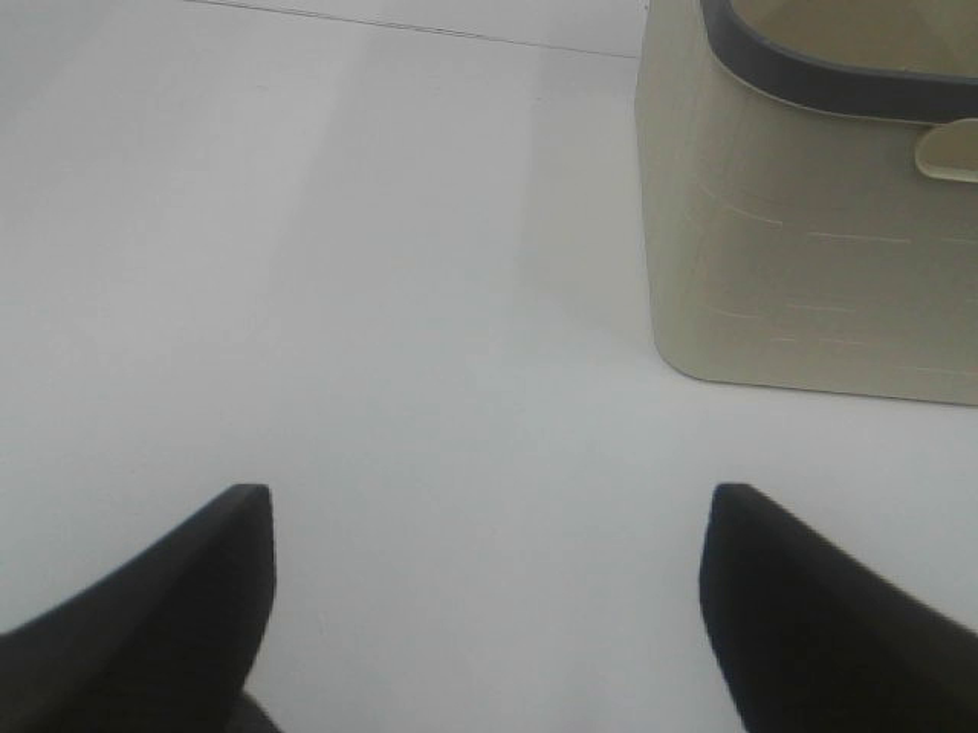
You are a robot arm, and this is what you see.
**Question:** Tell me how much farther the gripper must advance to line up with the beige basket near x=810, y=229.
**Answer:** Approx. 229 millimetres.

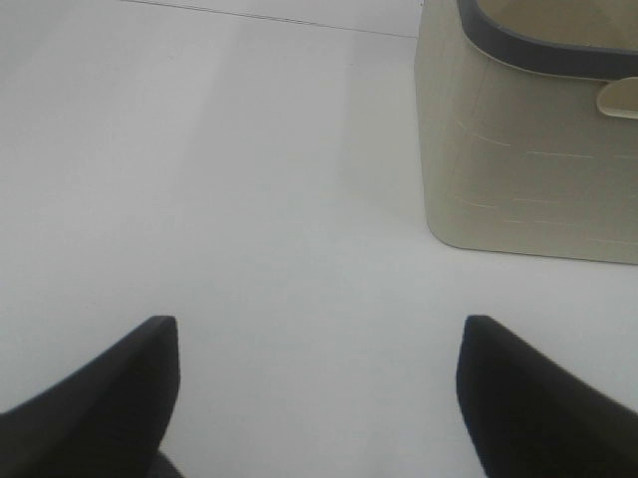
**Question:** Tell me how much farther the gripper must advance to line up with the beige basket near x=529, y=148.
**Answer:** Approx. 229 millimetres.

